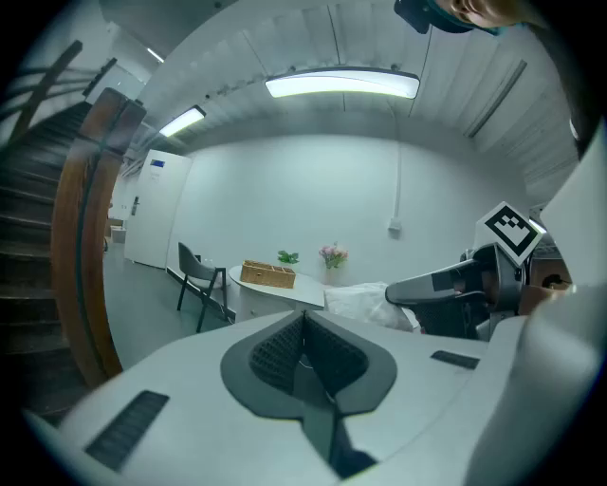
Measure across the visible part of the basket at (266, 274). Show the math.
Actual size ≈ 30.7 cm
Edge pixels: (242, 270), (294, 279)
Size in pixels = √((294 − 242)² + (279 − 270)²) = 53 px
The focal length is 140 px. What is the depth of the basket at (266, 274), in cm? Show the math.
Distance from the camera = focal length × actual size / size in pixels = 140 × 30.7 / 53 = 81.1 cm
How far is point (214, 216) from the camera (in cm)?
170.1
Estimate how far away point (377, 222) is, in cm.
116.0
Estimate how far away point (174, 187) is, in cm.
195.4
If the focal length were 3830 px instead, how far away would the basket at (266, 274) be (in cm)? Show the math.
Distance from the camera = focal length × actual size / size in pixels = 3830 × 30.7 / 53 = 2218.5 cm
